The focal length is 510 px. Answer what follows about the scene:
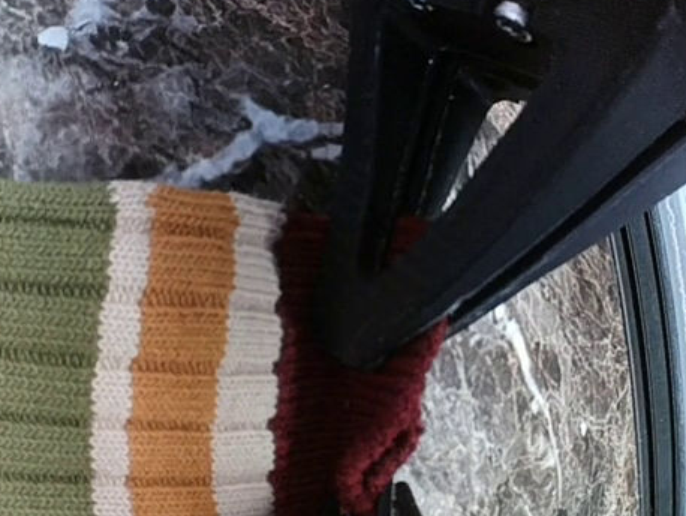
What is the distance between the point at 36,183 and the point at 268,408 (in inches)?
2.11

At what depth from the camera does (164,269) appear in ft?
0.256

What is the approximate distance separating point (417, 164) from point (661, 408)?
7.44 inches

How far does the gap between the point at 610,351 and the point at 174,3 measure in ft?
0.588

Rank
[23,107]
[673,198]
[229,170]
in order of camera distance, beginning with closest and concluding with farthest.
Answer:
[23,107] → [229,170] → [673,198]

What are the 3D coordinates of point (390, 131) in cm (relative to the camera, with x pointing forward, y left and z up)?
(8.8, -0.8, 2.2)

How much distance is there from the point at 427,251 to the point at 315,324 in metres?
0.028

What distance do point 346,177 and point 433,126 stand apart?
0.068ft

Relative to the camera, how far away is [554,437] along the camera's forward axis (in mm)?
147

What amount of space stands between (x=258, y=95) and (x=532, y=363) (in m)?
0.107

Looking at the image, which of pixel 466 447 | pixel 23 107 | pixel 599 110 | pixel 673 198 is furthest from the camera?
pixel 673 198

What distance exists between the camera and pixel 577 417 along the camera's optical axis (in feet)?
0.511

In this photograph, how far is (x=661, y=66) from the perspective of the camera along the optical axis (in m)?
0.048

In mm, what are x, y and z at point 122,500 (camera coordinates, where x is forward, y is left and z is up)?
(71, 35, -39)

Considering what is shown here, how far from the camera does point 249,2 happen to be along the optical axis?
0.333ft

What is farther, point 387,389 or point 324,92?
point 324,92

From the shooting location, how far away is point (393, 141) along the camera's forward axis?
0.089 metres

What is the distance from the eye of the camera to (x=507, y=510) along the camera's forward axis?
132mm

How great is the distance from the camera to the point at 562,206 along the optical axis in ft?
0.216

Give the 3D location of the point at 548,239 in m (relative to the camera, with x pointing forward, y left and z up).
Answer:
(0.079, -0.033, 0.003)

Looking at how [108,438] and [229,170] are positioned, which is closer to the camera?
[108,438]

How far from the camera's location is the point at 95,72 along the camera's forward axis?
82mm
